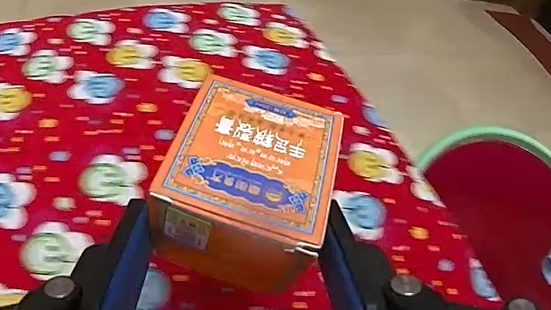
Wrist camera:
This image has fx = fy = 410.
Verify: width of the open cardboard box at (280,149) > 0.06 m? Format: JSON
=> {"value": null}
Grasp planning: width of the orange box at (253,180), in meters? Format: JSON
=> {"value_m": 0.043}
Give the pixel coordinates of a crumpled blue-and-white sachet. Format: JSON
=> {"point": null}
